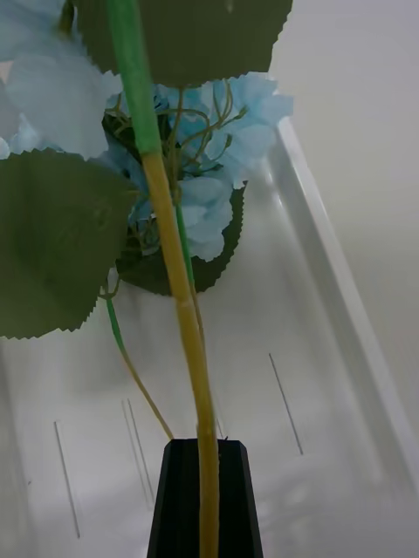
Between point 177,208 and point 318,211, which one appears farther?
point 318,211

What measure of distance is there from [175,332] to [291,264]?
4.20 inches

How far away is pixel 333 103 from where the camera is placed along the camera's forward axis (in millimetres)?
322

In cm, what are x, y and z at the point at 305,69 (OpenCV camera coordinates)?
(9.5, -20.4, 32.8)

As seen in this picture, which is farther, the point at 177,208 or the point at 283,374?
the point at 283,374

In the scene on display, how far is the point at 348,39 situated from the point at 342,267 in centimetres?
25.4

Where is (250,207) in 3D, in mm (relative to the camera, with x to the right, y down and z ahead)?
(36, -59, 284)

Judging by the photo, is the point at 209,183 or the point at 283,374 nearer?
the point at 209,183

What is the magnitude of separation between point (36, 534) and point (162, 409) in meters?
0.110

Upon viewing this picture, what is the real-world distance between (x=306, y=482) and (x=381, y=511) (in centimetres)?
6.2

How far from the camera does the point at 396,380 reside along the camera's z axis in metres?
0.270

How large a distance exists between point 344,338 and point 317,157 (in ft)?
0.536

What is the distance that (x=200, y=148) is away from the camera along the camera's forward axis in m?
0.212

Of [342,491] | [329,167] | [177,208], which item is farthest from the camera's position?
[329,167]

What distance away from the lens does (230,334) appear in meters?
0.259

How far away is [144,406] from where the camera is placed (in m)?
0.243

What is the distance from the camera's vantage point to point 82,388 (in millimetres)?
243

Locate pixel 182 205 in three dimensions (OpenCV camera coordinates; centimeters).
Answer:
(-1.6, -4.7, 21.9)

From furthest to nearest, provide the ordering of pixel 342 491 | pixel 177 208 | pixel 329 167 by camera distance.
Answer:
pixel 329 167 → pixel 342 491 → pixel 177 208

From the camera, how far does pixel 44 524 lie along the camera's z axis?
0.222m

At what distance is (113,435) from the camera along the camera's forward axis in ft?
0.779

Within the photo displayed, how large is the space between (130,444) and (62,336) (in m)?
0.091

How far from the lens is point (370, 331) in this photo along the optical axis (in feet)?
0.780
